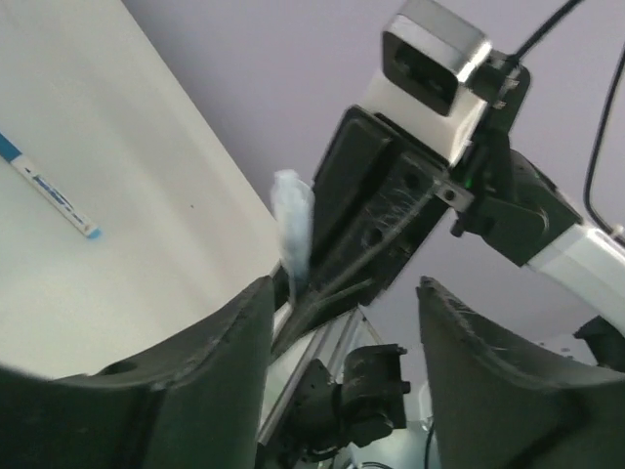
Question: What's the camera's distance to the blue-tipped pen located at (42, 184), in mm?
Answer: 395 mm

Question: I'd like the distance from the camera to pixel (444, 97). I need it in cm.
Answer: 18.5 cm

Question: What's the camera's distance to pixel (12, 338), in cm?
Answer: 32.1 cm

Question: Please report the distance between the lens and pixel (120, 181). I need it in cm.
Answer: 48.1 cm

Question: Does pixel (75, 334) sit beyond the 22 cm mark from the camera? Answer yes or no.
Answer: yes

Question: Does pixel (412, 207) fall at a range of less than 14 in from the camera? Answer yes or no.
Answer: yes

